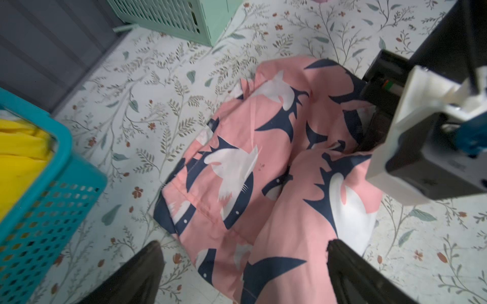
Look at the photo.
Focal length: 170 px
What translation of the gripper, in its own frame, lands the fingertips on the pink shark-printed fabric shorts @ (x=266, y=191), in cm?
right: 3.0, then down: 5.5, then forward: 11.2
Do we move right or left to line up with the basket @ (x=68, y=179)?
left
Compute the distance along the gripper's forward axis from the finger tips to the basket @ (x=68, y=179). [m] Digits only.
0.098
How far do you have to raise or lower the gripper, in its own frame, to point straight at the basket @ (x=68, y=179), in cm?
down: 2.8
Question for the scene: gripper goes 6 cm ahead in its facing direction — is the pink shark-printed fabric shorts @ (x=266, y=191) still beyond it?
yes
